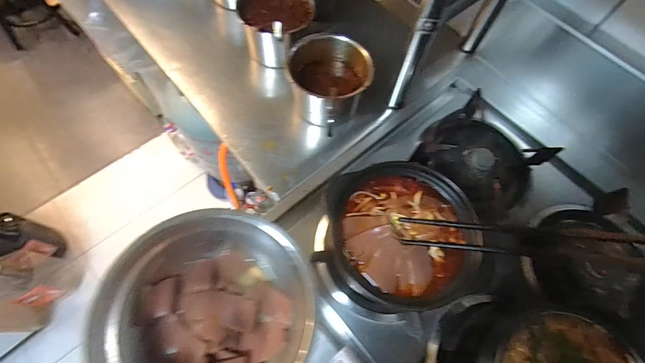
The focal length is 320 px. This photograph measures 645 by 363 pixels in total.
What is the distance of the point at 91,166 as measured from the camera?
1603 mm

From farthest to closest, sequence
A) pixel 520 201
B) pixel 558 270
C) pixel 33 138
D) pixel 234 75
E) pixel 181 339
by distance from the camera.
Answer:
pixel 33 138
pixel 234 75
pixel 520 201
pixel 558 270
pixel 181 339

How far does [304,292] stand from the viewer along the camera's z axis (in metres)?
0.32

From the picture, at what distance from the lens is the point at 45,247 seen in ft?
3.70

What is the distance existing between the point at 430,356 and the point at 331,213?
262 millimetres

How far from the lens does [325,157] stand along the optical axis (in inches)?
24.36

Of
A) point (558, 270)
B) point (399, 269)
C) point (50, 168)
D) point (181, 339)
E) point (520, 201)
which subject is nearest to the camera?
point (181, 339)

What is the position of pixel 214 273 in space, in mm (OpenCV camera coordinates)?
(-118, 101, 346)

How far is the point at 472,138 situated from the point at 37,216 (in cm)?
161.2

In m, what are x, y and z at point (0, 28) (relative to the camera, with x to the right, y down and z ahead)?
(-1.939, -0.920, 1.906)

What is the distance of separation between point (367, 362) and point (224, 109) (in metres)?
0.51

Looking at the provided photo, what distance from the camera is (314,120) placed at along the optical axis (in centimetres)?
63.9

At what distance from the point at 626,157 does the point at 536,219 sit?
16.08 inches

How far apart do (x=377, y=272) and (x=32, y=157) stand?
6.558 feet

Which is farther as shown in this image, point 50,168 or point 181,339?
point 50,168

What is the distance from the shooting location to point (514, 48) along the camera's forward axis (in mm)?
807

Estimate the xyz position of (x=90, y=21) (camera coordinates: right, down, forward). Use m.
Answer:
(-0.659, -0.454, 0.900)

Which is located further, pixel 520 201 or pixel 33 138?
pixel 33 138

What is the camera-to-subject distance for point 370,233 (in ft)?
1.36

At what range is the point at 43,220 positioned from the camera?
1.29 metres

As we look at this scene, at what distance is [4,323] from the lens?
973mm

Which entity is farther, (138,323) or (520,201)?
(520,201)

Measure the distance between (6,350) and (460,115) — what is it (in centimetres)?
157.8
